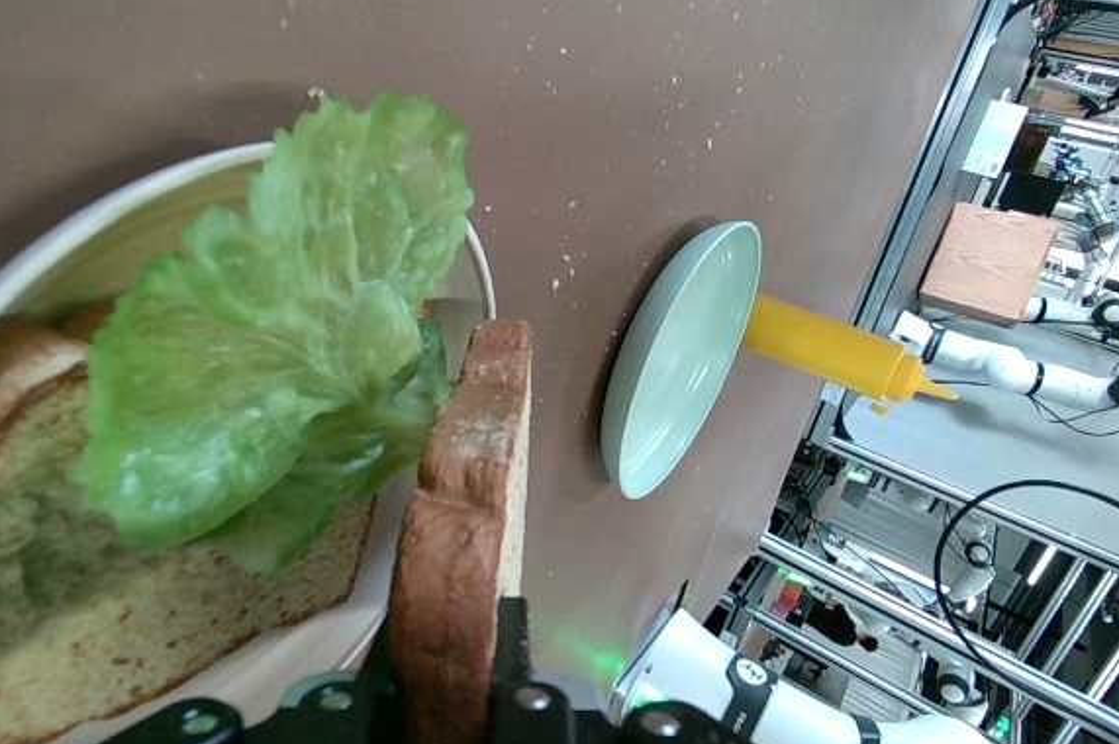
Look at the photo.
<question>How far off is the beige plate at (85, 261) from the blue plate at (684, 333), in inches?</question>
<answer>17.1 in.</answer>
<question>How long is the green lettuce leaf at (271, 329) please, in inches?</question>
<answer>3.9 in.</answer>
